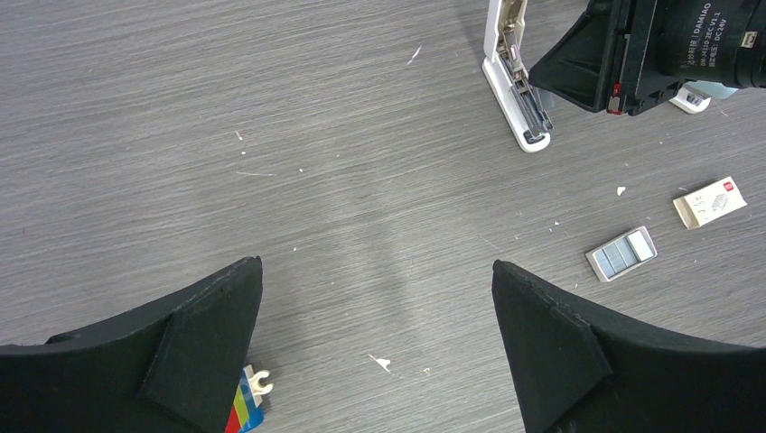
I'm about to grab the tiny white staple box at column 716, row 200. How wide is it? 1.2 inches wide.
depth from camera for the tiny white staple box at column 716, row 200 Estimated at 14.3 inches.
